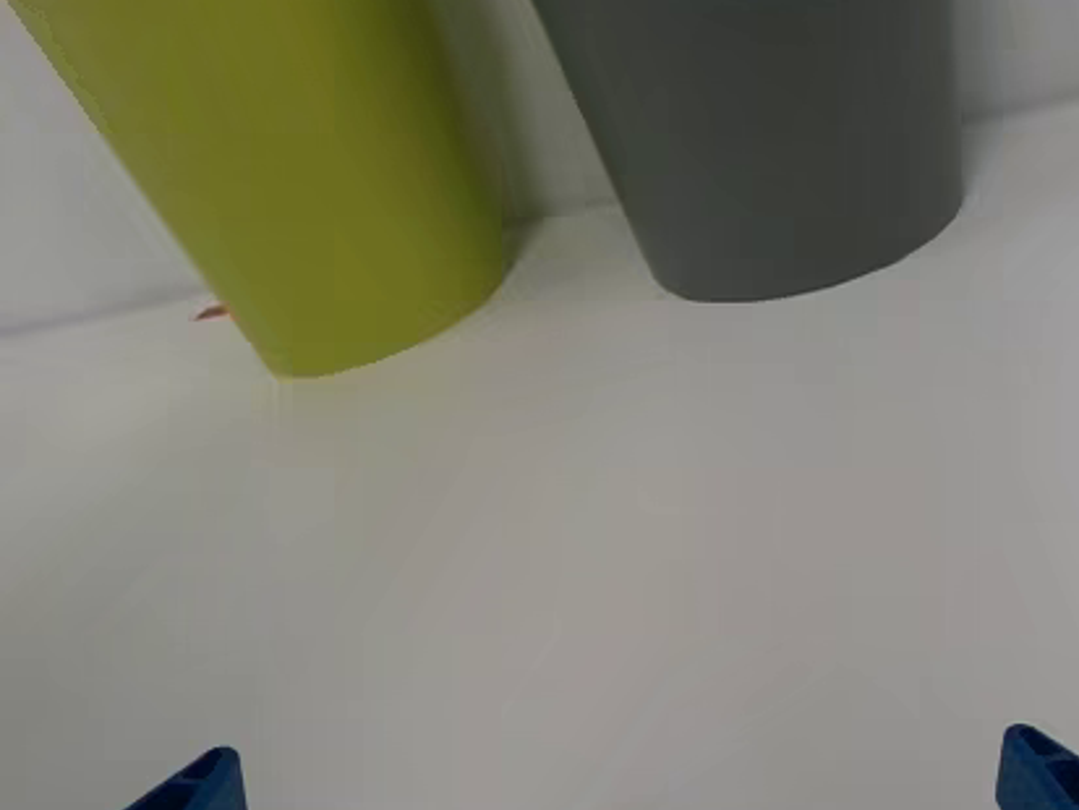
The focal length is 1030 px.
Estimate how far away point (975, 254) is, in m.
0.441
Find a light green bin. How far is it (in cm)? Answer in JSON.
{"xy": [280, 69], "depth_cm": 46.4}
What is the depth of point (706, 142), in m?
0.425
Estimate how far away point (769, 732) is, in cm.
26.3
